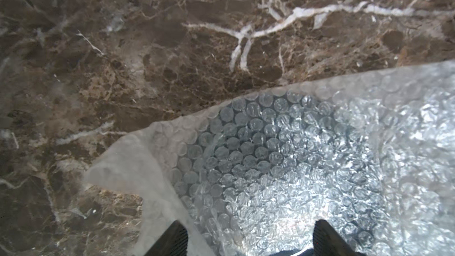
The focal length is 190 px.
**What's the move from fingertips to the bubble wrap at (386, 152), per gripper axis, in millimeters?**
Right 92 millimeters, up 17 millimeters, forward 41 millimeters

